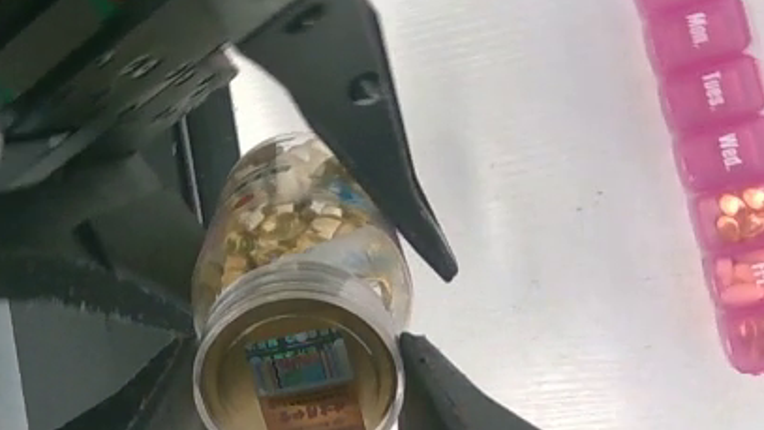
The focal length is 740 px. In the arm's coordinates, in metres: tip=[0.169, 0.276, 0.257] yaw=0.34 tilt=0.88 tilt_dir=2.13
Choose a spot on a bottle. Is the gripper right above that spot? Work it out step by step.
Bottle: pixel (303, 273)
Where the gripper would land: (301, 349)
Offset right in the image: about 0.000 m
Offset up in the image: about 0.016 m
Image right, in the arm's axes = (cos(yaw), sin(yaw)) = (cos(0.34), sin(0.34)) = (0.943, 0.333)
Image up, in the arm's axes = (-sin(yaw), cos(yaw)) = (-0.333, 0.943)
Move = offset right * image right + offset up * image up = 0.000 * (0.943, 0.333) + 0.016 * (-0.333, 0.943) = (-0.005, 0.015) m
Goal = tip + move = (0.169, 0.276) + (-0.005, 0.015) = (0.164, 0.291) m
Length of the move = sqrt((-0.005)^2 + 0.015^2) = 0.016 m
Lined up (within 0.02 m)? 0.016 < 0.02, so yes
